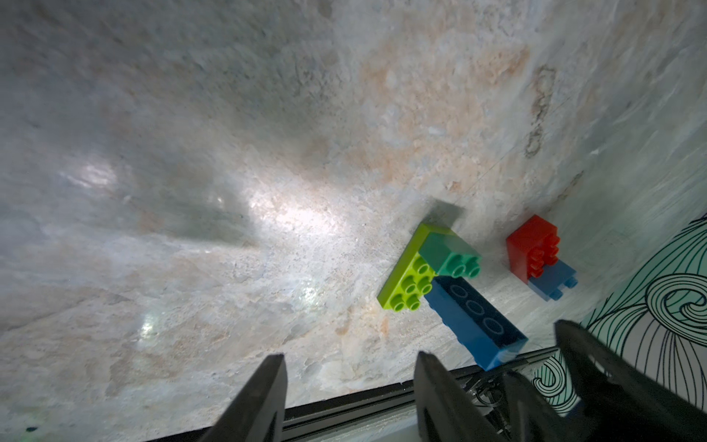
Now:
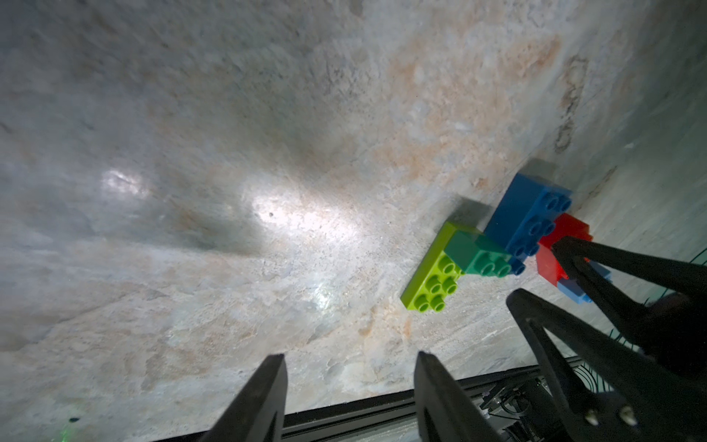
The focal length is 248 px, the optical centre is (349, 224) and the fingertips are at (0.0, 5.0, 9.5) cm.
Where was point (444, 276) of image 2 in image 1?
[419, 277]
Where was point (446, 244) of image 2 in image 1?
[421, 246]
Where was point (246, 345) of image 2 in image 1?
[219, 347]
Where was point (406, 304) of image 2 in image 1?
[383, 303]
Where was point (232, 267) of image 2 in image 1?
[201, 270]
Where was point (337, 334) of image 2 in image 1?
[313, 334]
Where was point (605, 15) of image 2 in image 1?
[571, 27]
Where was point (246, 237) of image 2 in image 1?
[215, 240]
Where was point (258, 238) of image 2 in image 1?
[228, 240]
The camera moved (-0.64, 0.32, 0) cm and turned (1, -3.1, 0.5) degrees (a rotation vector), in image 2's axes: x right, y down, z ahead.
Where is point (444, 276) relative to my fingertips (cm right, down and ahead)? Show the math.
In image 1: (419, 277)
Lens distortion: small
With the camera's turn undone = (419, 277) rotated by (-1, 3.1, -0.5) degrees = (435, 282)
Parallax in x = 435 - 444 = -9 px, too small to triangulate
Estimated depth ≈ 16.6 cm
Right of the camera ≈ 6.4 cm
Down from the camera ≈ 3.2 cm
Offset = (right, down, depth) - fingertips = (6.4, 3.2, 16.6) - (0.0, 5.0, 9.5) = (6.4, -1.8, 7.1) cm
If I closed now, would that point be between the fingertips? no
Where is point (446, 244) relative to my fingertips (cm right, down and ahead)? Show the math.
In image 1: (421, 246)
Lens distortion: small
With the camera's turn undone = (421, 246) rotated by (-1, 3.1, -0.5) degrees = (436, 250)
Parallax in x = 436 - 446 = -10 px
Pixels from centre = 436 - 349 = 87 px
Depth = (focal length * move right - pixels from centre * move ahead) / parallax = (248 * (-0.64) - 87 * 0) / (-10) = (-158.72 - 0) / (-10) = -158.72 / (-10) = 15.9 cm
Right of the camera = (x - centre x) * depth / focal length = (446 - 349) * 15.9 / 248 = 6.2 cm
Down from the camera = (y - centre y) * depth / focal length = (244 - 224) * 15.9 / 248 = 1.3 cm
Offset = (right, down, depth) - fingertips = (6.2, 1.3, 15.9) - (0.0, 5.0, 9.5) = (6.2, -3.7, 6.4) cm
If I closed now, would that point be between the fingertips? no
